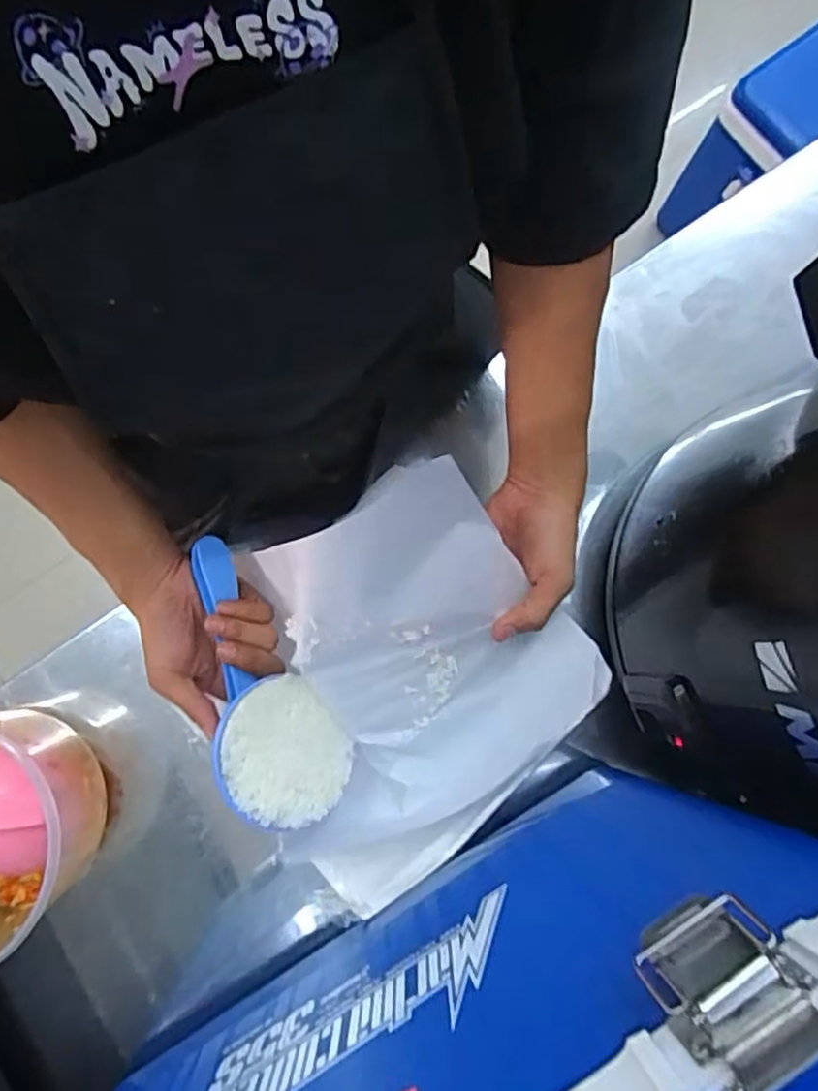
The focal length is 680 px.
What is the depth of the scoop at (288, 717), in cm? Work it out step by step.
Edges: (190, 550), (342, 793)
Actual size ≈ 19.7 cm
Size in the image = √((342 - 190)² + (793 - 550)²) = 287 px
Distance = focal length · actual size / size in the image = 680 · 19.7 / 287 = 46.7 cm
